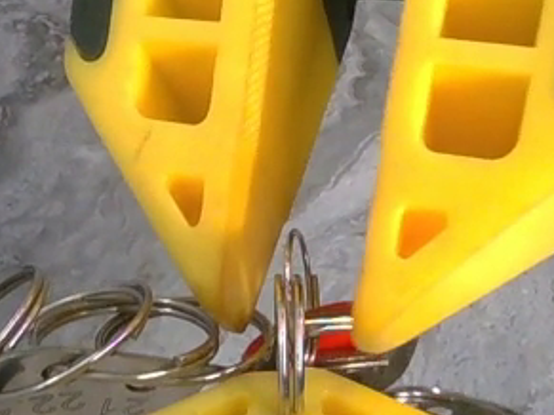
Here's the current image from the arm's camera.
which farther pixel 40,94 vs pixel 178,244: pixel 40,94
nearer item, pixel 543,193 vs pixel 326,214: pixel 543,193
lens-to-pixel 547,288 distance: 0.343 m
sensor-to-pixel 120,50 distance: 0.093 m
